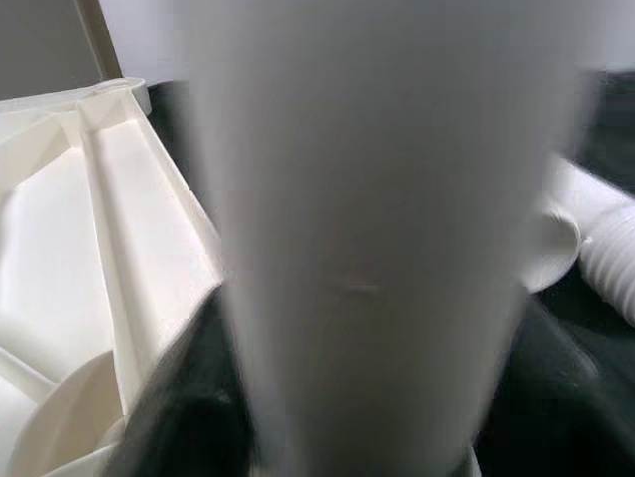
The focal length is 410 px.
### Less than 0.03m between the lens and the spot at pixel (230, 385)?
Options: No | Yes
No

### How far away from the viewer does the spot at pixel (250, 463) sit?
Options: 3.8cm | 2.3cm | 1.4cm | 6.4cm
6.4cm

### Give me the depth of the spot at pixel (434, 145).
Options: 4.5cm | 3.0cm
4.5cm

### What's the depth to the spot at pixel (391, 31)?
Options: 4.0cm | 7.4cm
4.0cm

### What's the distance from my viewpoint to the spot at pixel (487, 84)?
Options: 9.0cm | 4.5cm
4.5cm

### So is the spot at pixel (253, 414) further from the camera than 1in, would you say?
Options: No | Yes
Yes

